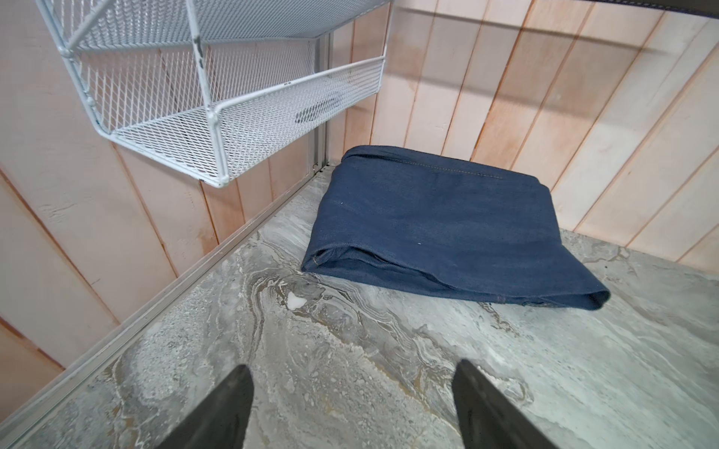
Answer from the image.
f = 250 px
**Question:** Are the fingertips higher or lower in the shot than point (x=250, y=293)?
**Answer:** In the shot, the fingertips appear lower than point (x=250, y=293).

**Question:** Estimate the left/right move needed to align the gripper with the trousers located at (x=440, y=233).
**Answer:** Maybe 4in to the right.

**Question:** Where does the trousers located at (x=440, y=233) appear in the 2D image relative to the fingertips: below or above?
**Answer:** In the 2D image, the trousers located at (x=440, y=233) is above the fingertips.

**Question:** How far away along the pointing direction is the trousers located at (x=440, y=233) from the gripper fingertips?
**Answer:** Still 9in.

